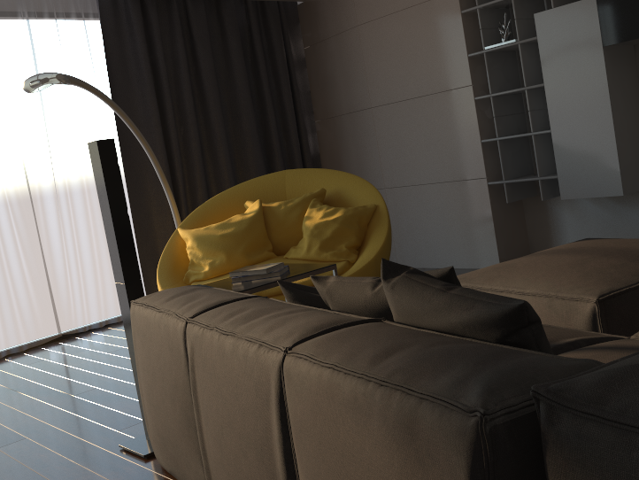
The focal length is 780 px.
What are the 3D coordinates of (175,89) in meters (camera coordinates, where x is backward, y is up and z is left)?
(-6.58, 1.25, 1.18)

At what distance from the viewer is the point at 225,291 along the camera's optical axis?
2699 millimetres

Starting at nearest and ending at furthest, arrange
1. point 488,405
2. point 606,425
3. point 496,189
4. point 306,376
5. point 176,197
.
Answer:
point 606,425, point 488,405, point 306,376, point 496,189, point 176,197

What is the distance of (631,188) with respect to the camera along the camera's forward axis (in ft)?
16.1

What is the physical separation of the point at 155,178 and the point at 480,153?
101 inches

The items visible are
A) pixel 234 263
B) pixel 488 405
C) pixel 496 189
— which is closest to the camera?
pixel 488 405

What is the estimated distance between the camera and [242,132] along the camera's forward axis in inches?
274

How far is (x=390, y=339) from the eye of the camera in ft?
5.14

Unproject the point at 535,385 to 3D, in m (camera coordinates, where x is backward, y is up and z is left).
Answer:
(-1.10, -0.21, -0.31)

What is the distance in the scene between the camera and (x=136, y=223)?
6230 millimetres

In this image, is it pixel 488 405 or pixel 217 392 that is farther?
pixel 217 392

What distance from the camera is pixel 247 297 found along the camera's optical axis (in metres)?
2.45

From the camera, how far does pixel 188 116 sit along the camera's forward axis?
6581 mm

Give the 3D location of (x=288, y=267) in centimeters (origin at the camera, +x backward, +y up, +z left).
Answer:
(-370, -13, 14)

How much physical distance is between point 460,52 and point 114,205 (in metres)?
3.32

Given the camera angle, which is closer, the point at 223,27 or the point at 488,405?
the point at 488,405

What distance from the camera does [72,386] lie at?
4.67 metres

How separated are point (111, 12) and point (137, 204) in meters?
1.49

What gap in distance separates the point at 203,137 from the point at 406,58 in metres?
1.89

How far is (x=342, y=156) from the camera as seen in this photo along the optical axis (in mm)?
7193

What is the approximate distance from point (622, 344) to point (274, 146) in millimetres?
5339

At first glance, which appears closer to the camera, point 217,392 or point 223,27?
point 217,392

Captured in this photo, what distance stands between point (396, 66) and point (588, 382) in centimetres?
542
